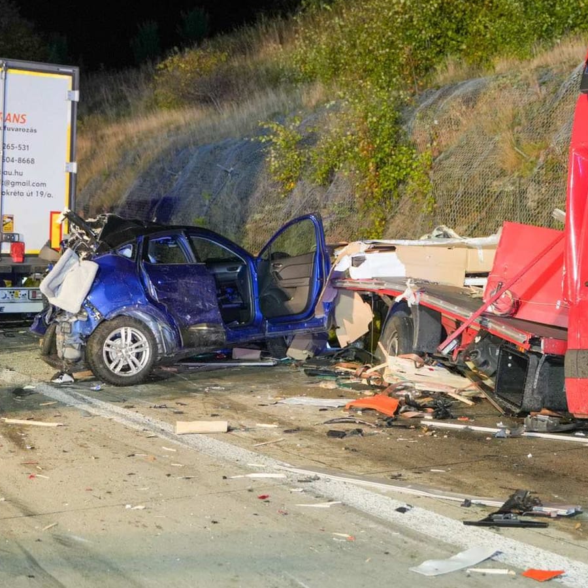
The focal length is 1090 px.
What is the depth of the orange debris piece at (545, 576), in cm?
518.4
